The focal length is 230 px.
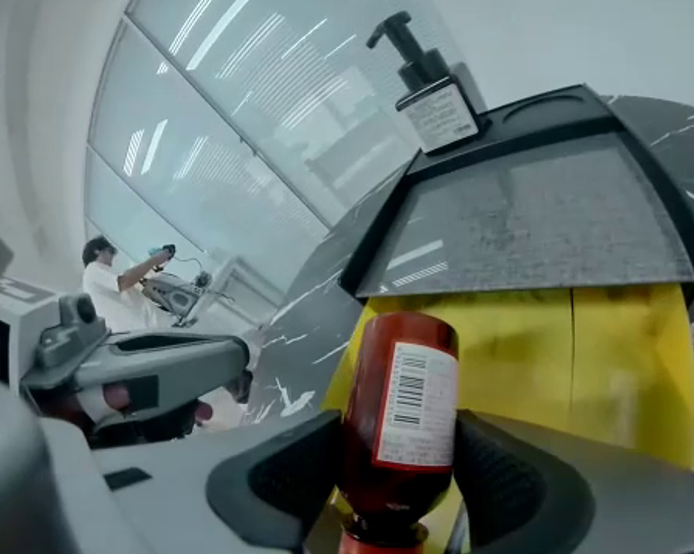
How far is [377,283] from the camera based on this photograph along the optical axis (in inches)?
6.76

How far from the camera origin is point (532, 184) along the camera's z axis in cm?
12.2

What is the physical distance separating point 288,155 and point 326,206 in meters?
0.372

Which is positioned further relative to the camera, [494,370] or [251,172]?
[251,172]

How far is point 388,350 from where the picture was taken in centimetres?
8.3

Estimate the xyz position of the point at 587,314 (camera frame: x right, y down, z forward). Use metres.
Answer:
(0.145, 0.021, 0.094)

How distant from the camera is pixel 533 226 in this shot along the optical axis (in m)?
0.103

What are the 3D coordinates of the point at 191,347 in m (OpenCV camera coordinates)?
(-0.100, 0.042, 0.137)

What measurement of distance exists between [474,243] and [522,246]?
0.101 ft

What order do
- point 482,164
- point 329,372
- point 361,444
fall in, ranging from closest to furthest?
point 361,444
point 482,164
point 329,372

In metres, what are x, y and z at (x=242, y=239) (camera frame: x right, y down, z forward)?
(-0.835, -0.304, 1.864)

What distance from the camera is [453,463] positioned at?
0.217ft

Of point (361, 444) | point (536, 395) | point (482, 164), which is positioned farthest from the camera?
point (482, 164)

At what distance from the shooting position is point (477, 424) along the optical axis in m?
0.062

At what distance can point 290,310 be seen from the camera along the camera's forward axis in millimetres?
430

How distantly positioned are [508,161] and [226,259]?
2.265 metres

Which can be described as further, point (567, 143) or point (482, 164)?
point (482, 164)

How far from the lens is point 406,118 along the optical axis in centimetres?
20.8

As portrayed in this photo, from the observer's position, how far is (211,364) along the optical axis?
140 mm

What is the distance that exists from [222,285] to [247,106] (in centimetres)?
136.7

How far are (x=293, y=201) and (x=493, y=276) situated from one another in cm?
153.8

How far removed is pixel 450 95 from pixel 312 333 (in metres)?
0.316

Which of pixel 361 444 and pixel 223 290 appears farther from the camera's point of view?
pixel 223 290
